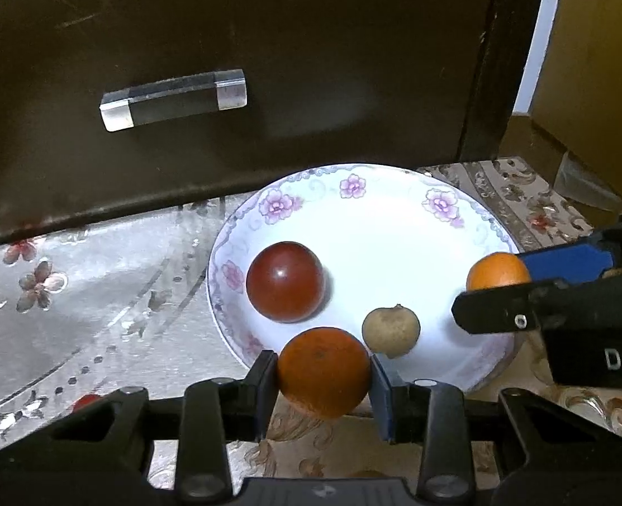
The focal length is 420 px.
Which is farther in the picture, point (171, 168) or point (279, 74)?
point (171, 168)

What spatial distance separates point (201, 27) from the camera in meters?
0.21

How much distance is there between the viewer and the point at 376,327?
197mm

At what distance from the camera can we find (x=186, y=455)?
0.222 feet

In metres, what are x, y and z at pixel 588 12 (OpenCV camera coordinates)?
(0.523, -0.466, 0.561)

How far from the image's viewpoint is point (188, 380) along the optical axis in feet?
0.68

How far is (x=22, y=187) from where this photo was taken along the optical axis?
0.24m

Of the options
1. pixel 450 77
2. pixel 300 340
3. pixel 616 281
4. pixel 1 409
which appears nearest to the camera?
pixel 616 281

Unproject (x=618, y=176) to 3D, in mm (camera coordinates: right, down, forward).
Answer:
(567, -147, 604)

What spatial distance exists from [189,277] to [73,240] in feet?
0.33

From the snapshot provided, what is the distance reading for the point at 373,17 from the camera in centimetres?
23.4

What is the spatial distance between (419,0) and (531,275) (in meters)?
0.19

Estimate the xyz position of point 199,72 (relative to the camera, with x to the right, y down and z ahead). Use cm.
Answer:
(-6.9, -11.1, 23.2)

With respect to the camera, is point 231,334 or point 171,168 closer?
point 231,334

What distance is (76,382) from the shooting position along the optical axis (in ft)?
0.65

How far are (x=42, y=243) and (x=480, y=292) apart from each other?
0.29 m

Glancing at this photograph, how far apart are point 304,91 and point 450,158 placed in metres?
0.15

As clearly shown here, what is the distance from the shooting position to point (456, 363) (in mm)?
201

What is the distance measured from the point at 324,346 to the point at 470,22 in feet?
0.82

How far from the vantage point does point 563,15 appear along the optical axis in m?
0.63

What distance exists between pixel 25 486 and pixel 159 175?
251mm

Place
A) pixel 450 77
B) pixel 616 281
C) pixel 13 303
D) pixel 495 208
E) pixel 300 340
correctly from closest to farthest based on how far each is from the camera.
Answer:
1. pixel 616 281
2. pixel 300 340
3. pixel 13 303
4. pixel 450 77
5. pixel 495 208

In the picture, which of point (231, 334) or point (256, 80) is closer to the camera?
point (231, 334)
